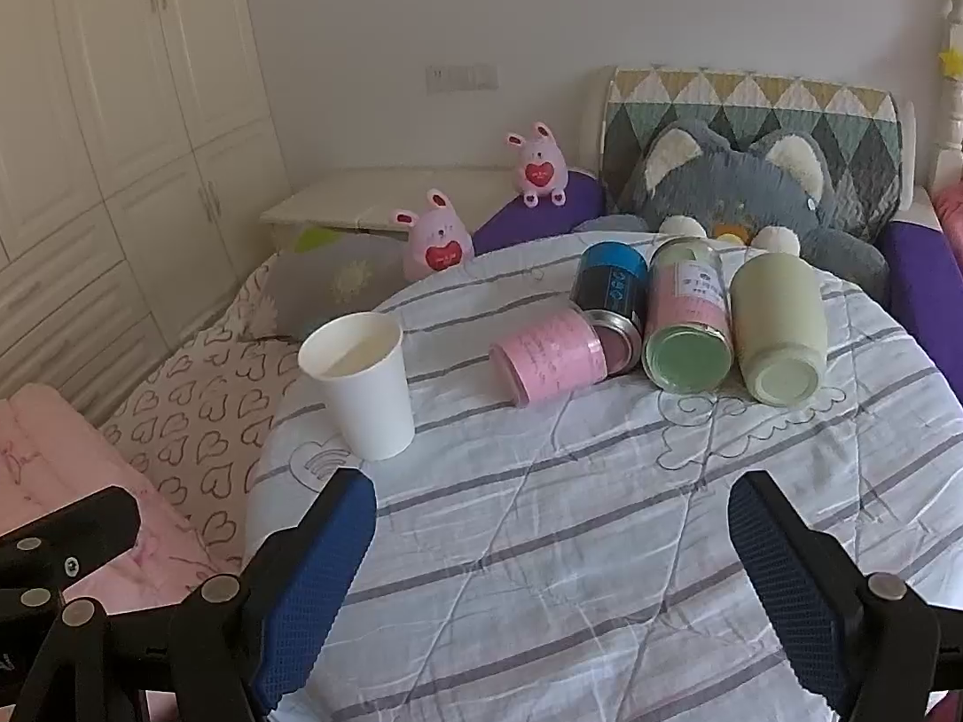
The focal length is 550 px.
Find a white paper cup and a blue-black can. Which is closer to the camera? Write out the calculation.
White paper cup: pixel (355, 354), depth ~ 37.9 cm
Blue-black can: pixel (611, 286), depth ~ 42.8 cm
Compare the depths: 37.9 < 42.8
Answer: white paper cup
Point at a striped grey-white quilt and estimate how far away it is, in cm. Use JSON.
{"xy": [551, 646], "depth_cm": 25.4}
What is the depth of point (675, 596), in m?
0.270
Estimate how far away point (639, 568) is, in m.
0.288
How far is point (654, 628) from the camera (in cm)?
25.5
